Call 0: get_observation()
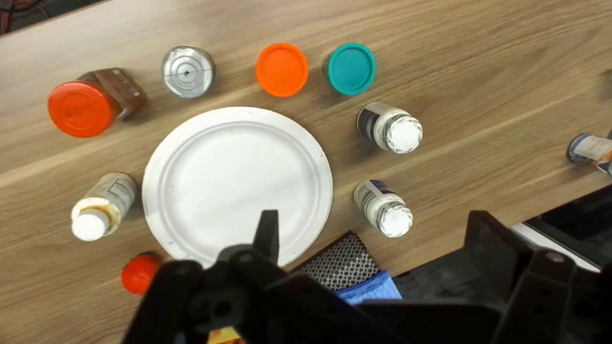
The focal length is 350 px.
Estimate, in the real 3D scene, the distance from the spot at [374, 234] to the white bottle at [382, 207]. 4.1 inches.
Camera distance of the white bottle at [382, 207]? 15.5 inches.
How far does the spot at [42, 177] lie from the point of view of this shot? 14.9 inches.
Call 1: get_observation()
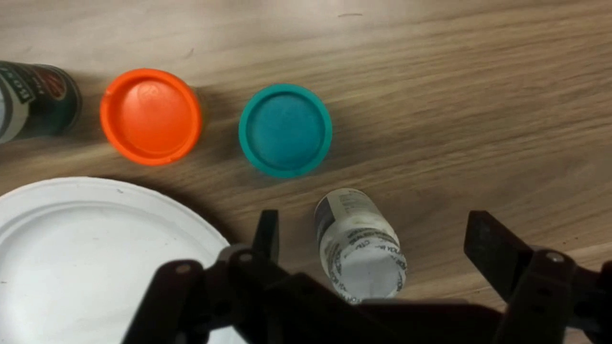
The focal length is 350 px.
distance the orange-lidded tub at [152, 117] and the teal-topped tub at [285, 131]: 2.8 inches.
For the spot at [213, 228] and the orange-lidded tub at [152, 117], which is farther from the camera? The spot at [213, 228].
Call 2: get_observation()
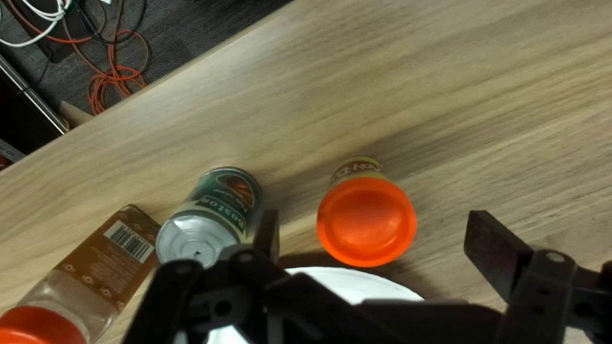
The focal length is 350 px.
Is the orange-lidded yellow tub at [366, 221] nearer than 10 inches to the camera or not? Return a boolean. True
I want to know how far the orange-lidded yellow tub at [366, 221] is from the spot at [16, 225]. 10.3 inches.
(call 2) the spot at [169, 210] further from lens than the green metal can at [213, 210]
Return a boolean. True
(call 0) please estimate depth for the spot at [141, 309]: 3.6 inches.
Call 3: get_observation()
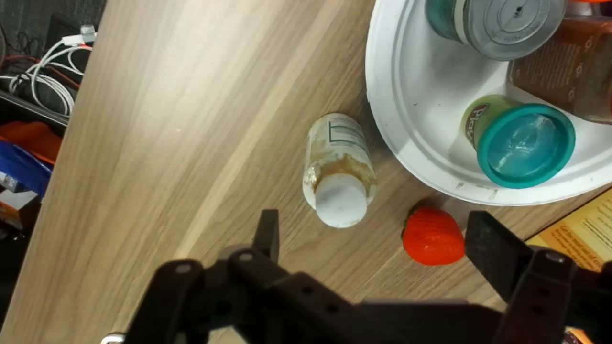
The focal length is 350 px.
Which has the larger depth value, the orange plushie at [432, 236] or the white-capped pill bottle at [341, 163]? The orange plushie.
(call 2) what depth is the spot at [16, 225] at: 10.4 inches.
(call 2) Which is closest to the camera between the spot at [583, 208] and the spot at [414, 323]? The spot at [414, 323].
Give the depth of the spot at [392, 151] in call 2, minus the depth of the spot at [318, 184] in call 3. 1.4 inches.
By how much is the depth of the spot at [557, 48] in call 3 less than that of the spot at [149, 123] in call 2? 1.7 inches.
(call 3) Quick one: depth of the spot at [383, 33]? 8.2 inches.
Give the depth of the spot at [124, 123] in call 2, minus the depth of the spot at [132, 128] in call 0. -6.1 inches.
